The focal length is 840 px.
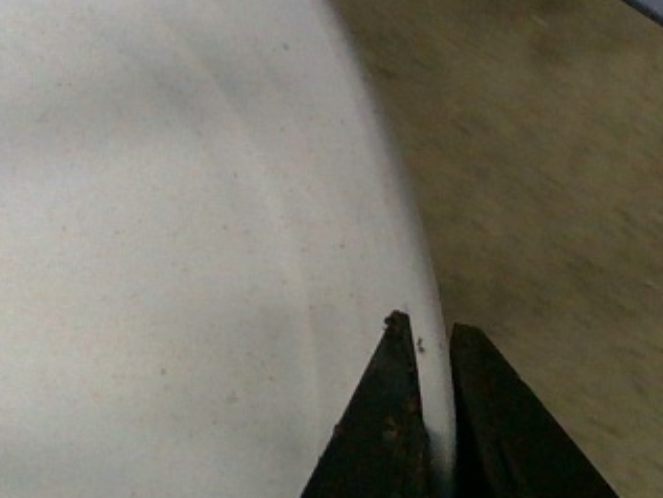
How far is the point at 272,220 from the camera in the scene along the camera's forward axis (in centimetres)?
12.0

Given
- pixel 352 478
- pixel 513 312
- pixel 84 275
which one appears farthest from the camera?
pixel 513 312

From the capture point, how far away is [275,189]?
0.120 meters

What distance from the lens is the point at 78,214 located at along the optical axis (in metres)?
0.138

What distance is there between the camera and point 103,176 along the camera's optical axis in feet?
0.444

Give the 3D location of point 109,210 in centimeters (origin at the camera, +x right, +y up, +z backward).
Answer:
(-3.6, 0.6, -13.5)

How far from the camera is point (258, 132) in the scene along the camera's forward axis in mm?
120

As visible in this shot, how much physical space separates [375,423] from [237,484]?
48 millimetres

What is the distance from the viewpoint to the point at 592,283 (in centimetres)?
29.5

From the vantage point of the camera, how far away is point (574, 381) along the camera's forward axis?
283mm

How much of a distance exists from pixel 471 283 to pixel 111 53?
19.1 centimetres

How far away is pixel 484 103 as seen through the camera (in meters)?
0.327

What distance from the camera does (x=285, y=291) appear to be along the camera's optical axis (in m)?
0.119

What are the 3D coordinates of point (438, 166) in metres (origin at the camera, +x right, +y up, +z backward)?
(0.041, 0.032, -0.319)

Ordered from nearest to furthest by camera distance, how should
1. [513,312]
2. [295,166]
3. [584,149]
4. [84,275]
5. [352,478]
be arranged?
1. [352,478]
2. [295,166]
3. [84,275]
4. [513,312]
5. [584,149]

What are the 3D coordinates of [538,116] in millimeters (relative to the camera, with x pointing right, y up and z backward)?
(81, 52, -323)

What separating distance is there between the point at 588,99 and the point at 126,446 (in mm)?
249

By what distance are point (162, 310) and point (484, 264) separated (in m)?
0.191

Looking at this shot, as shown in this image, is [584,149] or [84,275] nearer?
[84,275]

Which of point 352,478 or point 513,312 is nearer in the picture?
point 352,478

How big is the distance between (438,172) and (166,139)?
200 mm

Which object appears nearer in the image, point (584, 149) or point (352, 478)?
point (352, 478)

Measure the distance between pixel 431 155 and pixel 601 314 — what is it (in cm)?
8.6
